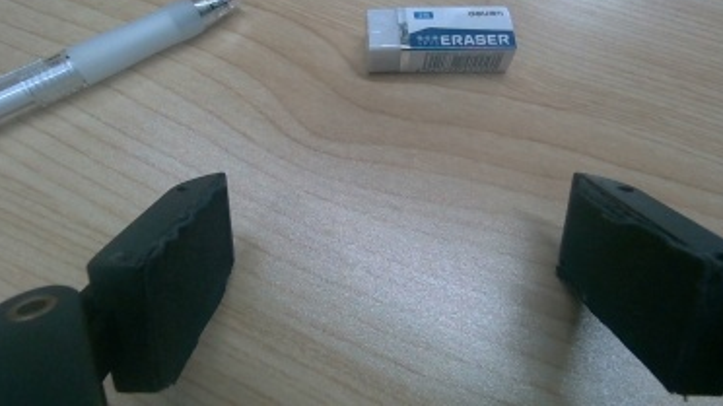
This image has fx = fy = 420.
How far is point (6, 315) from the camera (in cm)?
5.4
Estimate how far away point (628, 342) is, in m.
0.07
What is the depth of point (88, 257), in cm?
10.5
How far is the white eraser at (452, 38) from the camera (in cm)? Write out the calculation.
True size: about 4.3 cm
Endpoints: (368, 38), (514, 38)
Apparent size = 514 - 368 = 146 px
Depth = focal length * true size / apparent size = 420 * 4.3 / 146 = 12.4 cm
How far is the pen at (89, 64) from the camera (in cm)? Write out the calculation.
True size: about 1.1 cm
Endpoints: (79, 43), (97, 80)
Apparent size = sqrt((97 - 79)^2 + (80 - 43)^2) = 41 px
Depth = focal length * true size / apparent size = 420 * 1.1 / 41 = 11.3 cm
